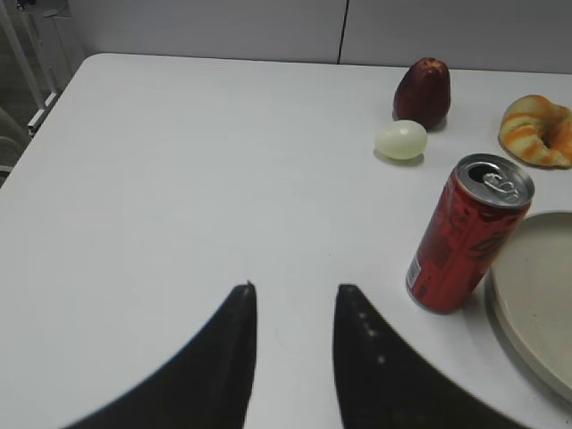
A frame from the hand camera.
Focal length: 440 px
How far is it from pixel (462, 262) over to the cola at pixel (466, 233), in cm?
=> approximately 2.8 cm
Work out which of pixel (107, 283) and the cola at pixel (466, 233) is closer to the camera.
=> the cola at pixel (466, 233)
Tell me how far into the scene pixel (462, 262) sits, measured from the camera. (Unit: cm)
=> approximately 31.8 cm
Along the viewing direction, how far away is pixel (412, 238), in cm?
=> approximately 42.5 cm
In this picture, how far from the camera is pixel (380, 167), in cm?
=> approximately 49.4 cm
